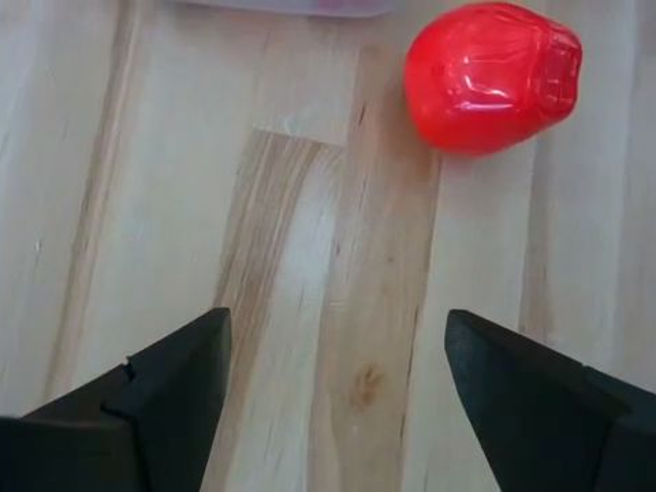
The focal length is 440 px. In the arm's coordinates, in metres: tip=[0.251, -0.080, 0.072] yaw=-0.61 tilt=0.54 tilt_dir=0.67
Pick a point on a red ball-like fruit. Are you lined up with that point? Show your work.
Red ball-like fruit: at (491, 75)
Spot straight below the gripper: (295, 328)
Error right in the image ≈ 0.060 m
Error up in the image ≈ 0.086 m
Image right, in the arm's axes = (cos(yaw), sin(yaw)) = (cos(-0.61), sin(-0.61)) = (0.820, -0.573)
Image up, in the arm's axes = (-sin(yaw), cos(yaw)) = (0.573, 0.820)
Move = error right * image right + error up * image up = 0.060 * (0.820, -0.573) + 0.086 * (0.573, 0.820) = (0.098, 0.036) m
Goal = tip + move = (0.251, -0.080) + (0.098, 0.036) = (0.349, -0.044) m
Length of the move = sqrt(0.098^2 + 0.036^2) = 0.104 m
Lined up (within 0.02 m)? 0.104 >= 0.02, so no
